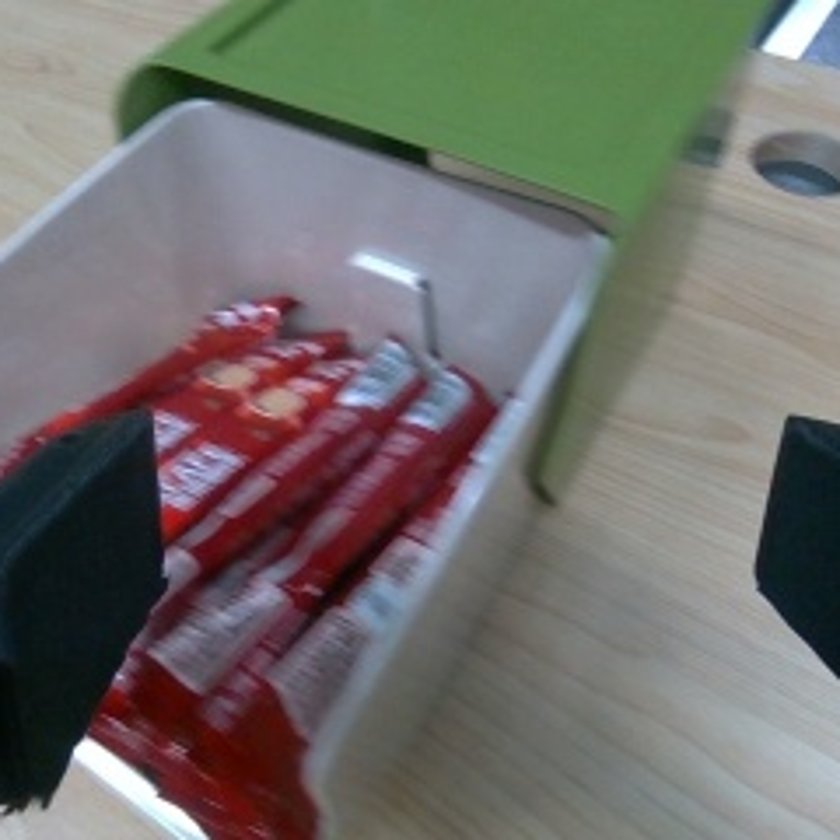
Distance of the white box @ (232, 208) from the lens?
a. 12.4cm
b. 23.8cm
b
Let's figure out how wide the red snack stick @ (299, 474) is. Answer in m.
0.015m
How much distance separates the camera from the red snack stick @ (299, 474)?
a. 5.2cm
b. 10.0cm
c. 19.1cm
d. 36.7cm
c
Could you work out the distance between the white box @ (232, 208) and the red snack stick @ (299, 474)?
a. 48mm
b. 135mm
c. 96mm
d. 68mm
c
